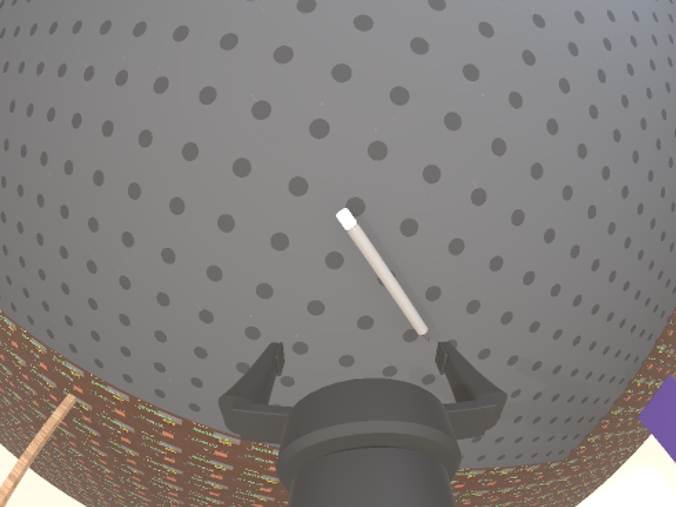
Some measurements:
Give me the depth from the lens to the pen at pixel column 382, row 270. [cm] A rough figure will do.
22 centimeters

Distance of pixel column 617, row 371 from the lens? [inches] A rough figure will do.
12 inches

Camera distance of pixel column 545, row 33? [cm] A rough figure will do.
17 centimeters

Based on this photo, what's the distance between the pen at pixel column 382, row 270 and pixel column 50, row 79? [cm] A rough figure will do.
36 centimeters

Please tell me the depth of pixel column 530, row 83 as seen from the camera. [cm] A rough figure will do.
18 centimeters

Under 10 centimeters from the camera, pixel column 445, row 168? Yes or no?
no

